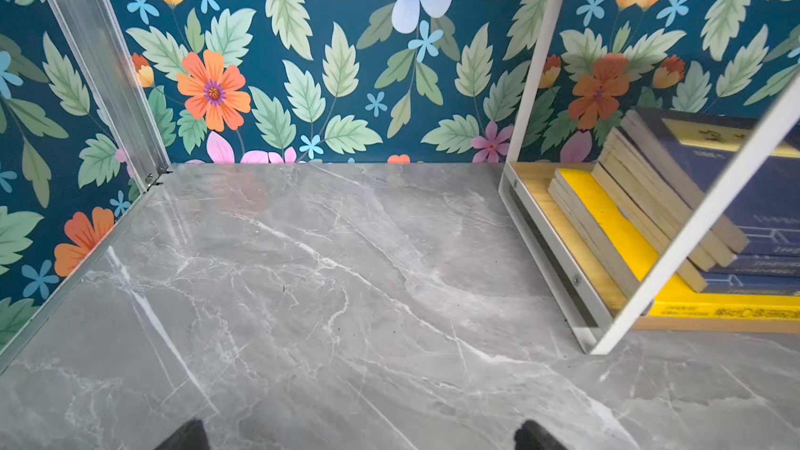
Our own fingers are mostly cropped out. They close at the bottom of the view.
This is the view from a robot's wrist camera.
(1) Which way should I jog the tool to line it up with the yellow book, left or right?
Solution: Right.
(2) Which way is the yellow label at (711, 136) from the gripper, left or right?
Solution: Right.
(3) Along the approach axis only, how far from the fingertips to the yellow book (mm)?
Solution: 91 millimeters.
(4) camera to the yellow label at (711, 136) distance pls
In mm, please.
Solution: 231 millimeters.
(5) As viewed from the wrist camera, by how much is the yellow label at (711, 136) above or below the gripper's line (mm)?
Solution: Up: 58 millimeters.
